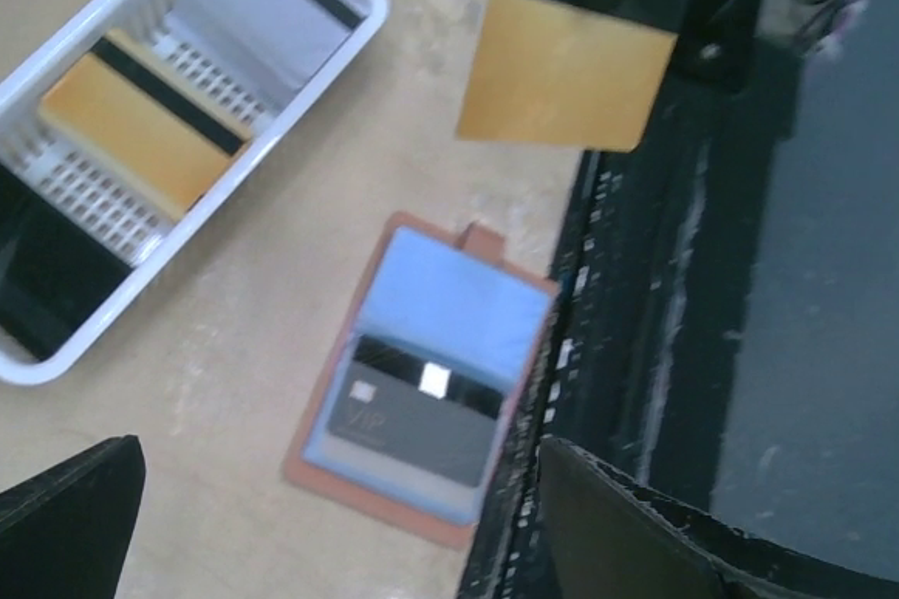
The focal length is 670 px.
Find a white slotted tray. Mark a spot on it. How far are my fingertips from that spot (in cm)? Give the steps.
Where the fingertips would meet: at (336, 454), depth ~ 14.8 cm
White slotted tray: at (3, 133), depth ~ 30.6 cm
Forward = object depth - fingertip depth = 30.6 - 14.8 = 15.8 cm
Right of the fingertips ~ -16.3 cm
Down from the fingertips ~ -12.2 cm
Straight-line distance = sqrt(forward**2 + right**2 + down**2) = sqrt(15.8**2 + (-16.3)**2 + (-12.2)**2) = 25.8 cm
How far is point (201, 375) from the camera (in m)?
0.336
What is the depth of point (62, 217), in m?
0.304
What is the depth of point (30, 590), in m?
0.098
